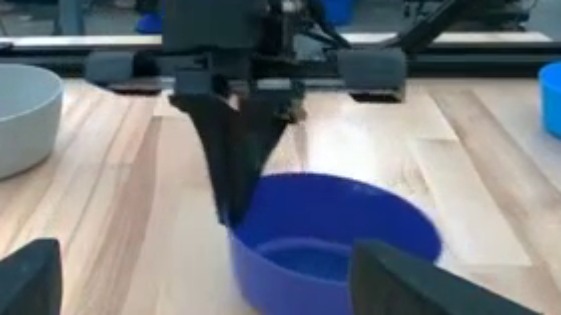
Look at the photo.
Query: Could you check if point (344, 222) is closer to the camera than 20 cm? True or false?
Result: false
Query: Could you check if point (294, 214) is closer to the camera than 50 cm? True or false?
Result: true
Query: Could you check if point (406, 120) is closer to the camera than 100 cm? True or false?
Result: true
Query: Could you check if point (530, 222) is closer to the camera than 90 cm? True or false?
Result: true
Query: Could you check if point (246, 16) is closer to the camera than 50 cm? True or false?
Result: true
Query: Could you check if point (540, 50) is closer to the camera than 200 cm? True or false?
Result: true
